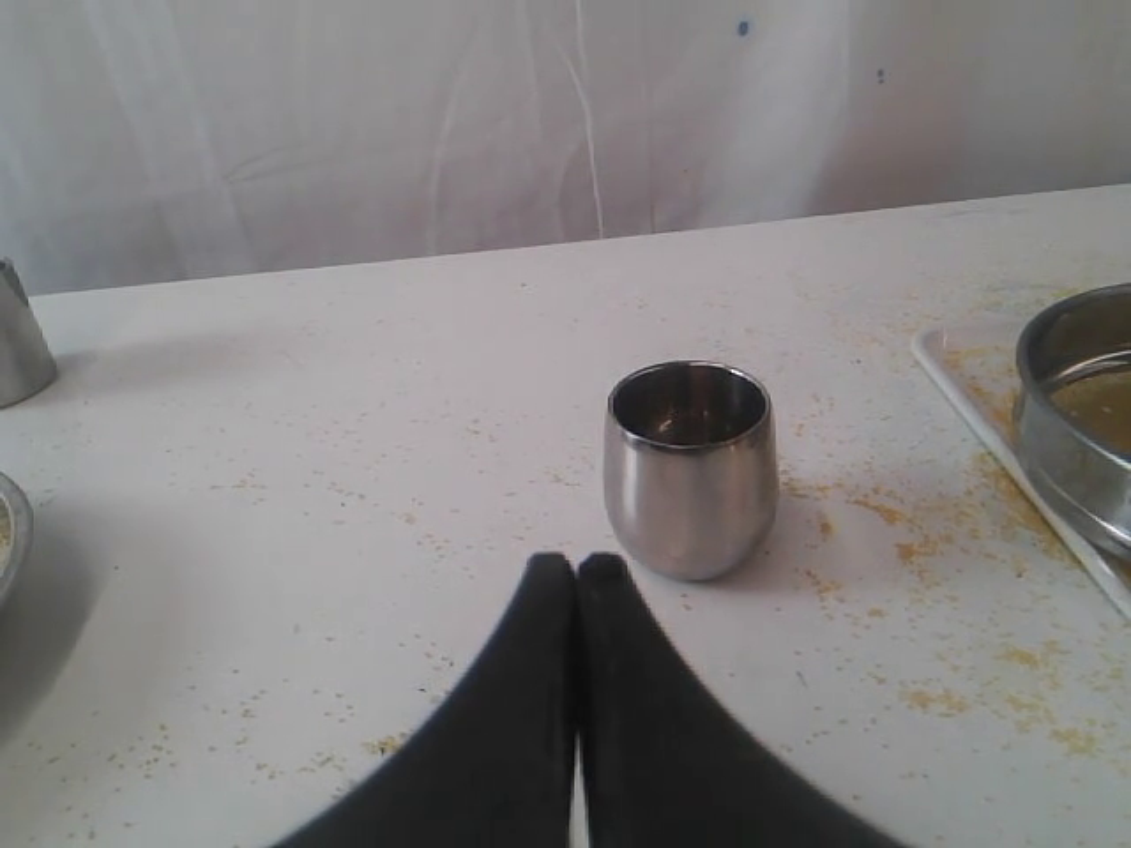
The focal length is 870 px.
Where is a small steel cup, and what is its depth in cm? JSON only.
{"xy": [690, 424], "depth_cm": 39.1}
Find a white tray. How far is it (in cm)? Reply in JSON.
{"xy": [967, 361], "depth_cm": 51.2}
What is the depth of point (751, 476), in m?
0.345
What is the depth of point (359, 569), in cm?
39.1
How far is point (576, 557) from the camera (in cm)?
38.7
